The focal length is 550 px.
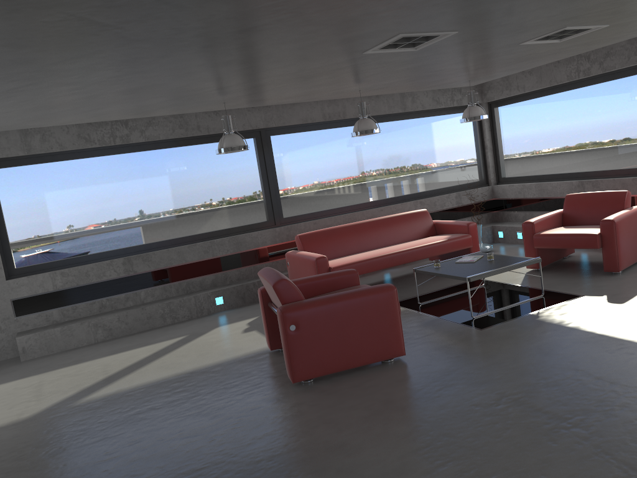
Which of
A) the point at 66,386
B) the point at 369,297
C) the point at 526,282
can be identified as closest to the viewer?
the point at 369,297

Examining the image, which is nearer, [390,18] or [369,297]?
[390,18]

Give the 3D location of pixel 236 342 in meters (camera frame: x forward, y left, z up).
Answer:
(6.07, 0.90, -1.14)

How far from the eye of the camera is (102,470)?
363 centimetres

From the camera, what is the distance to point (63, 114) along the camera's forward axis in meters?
5.42

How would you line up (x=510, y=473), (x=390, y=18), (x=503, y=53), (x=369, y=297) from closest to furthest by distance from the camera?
(x=510, y=473)
(x=390, y=18)
(x=369, y=297)
(x=503, y=53)

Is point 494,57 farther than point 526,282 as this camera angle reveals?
No

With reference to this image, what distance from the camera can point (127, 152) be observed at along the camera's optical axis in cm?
745

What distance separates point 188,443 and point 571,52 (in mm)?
5992

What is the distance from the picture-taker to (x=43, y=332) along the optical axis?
6742 millimetres

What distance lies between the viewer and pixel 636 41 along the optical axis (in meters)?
7.22

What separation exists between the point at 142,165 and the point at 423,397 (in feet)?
17.3

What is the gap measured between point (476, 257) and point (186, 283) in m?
3.96

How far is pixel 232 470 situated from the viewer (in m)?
3.38

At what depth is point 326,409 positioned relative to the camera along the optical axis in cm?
403

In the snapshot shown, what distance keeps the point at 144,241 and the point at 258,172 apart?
195cm

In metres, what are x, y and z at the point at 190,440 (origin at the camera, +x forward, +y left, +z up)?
(3.86, 0.90, -1.41)

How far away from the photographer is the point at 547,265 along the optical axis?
7431mm

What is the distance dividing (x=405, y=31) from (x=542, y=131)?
582cm

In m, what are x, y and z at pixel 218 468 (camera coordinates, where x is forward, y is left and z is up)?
(3.43, 0.62, -1.43)

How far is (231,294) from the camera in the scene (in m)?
7.74

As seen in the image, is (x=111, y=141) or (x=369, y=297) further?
(x=111, y=141)

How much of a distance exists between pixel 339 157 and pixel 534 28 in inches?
174
